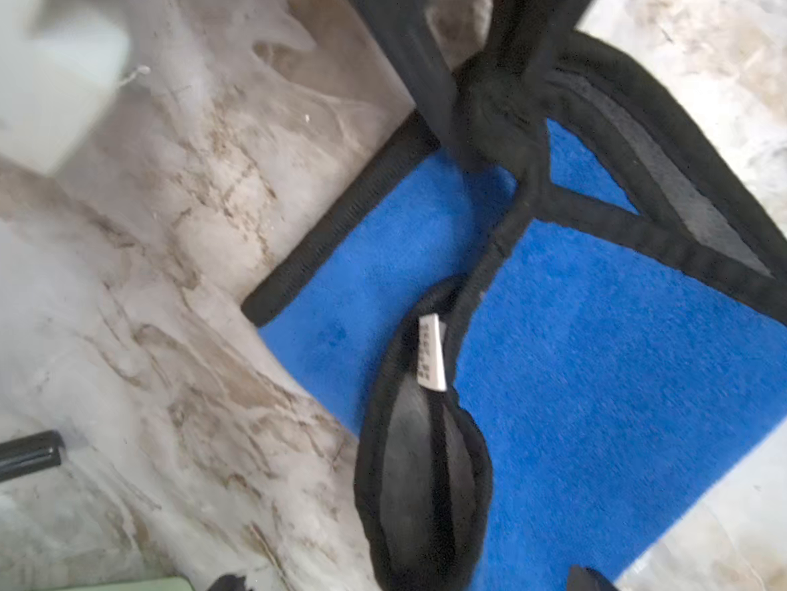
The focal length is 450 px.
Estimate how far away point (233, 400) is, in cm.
19.3
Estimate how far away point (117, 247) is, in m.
0.177
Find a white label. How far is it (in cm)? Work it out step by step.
Position in the image: (429, 324)
Edge pixels: (427, 314), (432, 390)
Apparent size = √((432 - 427)² + (390 - 314)²) = 76 px
Real size ≈ 2.5 cm
Distance from the camera = focal length · real size / apparent size = 450 · 2.5 / 76 = 14.8 cm
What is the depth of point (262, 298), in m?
0.171
